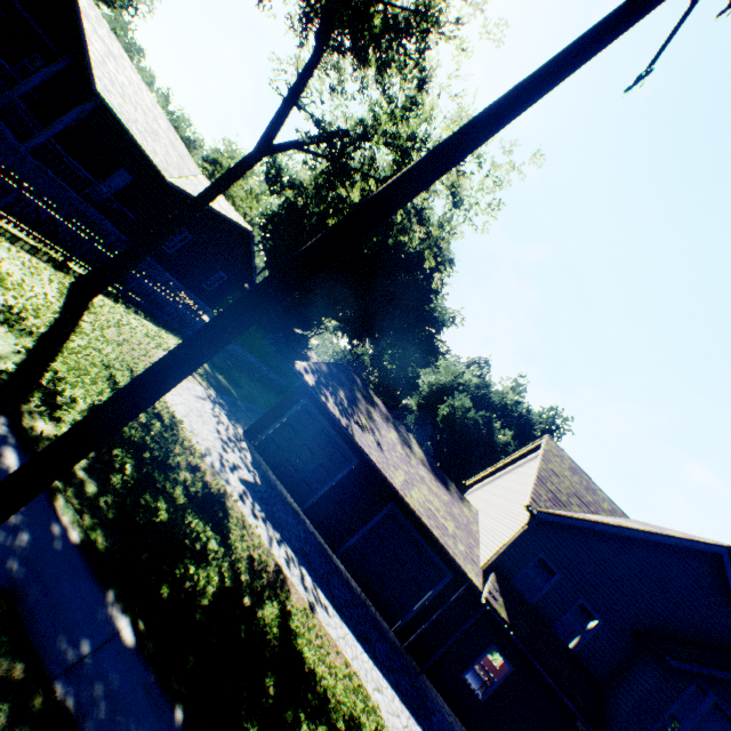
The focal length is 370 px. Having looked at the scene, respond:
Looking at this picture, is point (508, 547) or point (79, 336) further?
point (508, 547)

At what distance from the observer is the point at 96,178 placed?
18.6 m

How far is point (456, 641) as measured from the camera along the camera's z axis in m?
13.3

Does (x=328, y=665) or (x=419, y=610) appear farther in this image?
(x=419, y=610)

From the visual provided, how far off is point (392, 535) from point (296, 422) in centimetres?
591

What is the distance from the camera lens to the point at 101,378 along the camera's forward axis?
8.48 metres

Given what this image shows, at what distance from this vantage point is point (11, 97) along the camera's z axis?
13695 millimetres

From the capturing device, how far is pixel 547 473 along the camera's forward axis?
16.6 meters

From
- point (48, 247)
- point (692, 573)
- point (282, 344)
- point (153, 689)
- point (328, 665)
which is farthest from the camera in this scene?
point (282, 344)

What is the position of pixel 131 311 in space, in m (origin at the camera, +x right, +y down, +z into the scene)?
(-9.04, -2.10, 14.15)

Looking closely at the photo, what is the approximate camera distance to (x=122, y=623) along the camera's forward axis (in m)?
4.55

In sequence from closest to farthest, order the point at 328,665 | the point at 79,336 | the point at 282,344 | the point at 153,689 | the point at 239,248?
the point at 153,689 < the point at 328,665 < the point at 79,336 < the point at 239,248 < the point at 282,344

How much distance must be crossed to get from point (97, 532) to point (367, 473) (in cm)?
1041

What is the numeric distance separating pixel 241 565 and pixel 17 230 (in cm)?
1149

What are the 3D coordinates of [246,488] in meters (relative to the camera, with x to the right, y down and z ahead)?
(-3.71, 3.81, 11.35)

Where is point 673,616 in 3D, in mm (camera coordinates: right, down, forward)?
(11120, 9057, 13203)

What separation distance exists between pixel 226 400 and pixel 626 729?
18541mm

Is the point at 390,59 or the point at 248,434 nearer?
the point at 390,59

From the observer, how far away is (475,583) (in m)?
12.5

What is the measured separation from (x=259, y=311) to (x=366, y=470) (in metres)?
13.1

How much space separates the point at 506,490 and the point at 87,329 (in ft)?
61.2

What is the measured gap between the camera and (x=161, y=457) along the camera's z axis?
836 cm

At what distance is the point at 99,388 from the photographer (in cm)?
819
